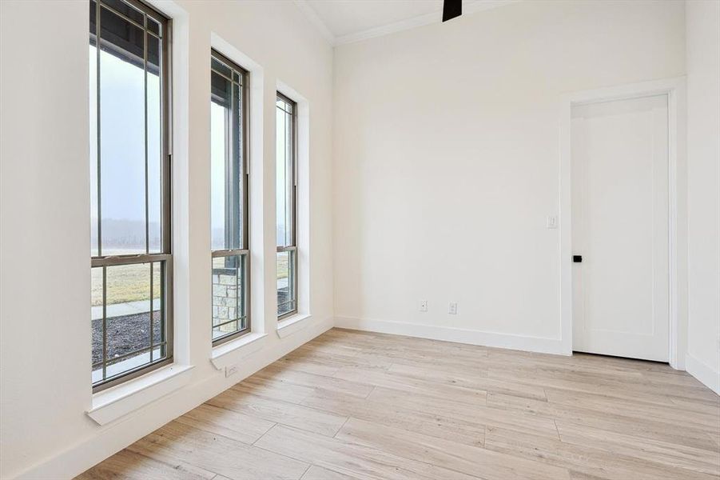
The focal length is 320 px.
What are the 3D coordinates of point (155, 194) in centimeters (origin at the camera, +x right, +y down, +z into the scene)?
(-134, -30, 212)

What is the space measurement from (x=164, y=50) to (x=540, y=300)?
375cm

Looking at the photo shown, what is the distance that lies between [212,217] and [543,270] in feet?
10.1

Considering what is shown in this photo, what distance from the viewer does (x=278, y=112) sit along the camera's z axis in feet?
11.1

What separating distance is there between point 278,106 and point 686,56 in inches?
145

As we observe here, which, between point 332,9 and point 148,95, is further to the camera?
point 332,9

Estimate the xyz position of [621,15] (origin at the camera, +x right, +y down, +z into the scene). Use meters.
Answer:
(2.35, -2.02, 2.92)

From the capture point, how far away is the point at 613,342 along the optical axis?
3.05m

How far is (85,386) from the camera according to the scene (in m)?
1.59

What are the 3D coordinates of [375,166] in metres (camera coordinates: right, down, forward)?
(0.18, -0.88, 3.90)

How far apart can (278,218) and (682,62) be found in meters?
3.88

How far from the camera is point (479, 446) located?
1770 mm

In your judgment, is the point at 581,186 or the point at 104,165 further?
the point at 581,186

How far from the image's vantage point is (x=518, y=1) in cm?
323

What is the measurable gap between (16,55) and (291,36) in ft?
7.73

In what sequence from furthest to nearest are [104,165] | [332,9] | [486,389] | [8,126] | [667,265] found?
[332,9]
[667,265]
[486,389]
[104,165]
[8,126]

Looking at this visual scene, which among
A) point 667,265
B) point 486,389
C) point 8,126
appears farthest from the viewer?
point 667,265

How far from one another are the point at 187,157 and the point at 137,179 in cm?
32

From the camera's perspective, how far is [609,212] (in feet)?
10.0

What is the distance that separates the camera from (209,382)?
230 cm

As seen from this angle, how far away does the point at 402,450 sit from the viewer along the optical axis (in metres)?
1.74

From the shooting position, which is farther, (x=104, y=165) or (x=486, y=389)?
(x=486, y=389)

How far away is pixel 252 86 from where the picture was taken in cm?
285
